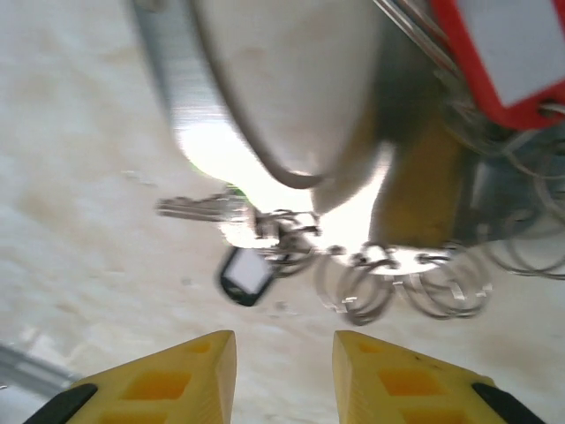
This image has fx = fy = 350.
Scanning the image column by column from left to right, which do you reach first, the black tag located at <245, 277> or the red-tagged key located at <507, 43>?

the black tag

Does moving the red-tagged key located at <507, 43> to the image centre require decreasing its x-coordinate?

yes

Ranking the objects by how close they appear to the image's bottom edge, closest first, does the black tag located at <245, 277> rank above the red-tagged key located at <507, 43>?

yes

